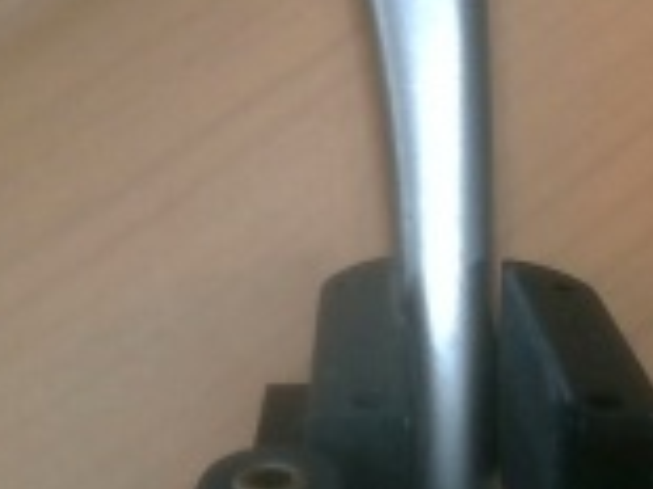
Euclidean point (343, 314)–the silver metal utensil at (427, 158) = 0.021 m
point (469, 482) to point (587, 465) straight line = 0.021 m
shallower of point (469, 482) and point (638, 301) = point (469, 482)
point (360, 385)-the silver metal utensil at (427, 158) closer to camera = point (360, 385)
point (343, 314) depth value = 0.087 m
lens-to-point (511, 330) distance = 0.089 m
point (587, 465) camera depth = 0.071 m
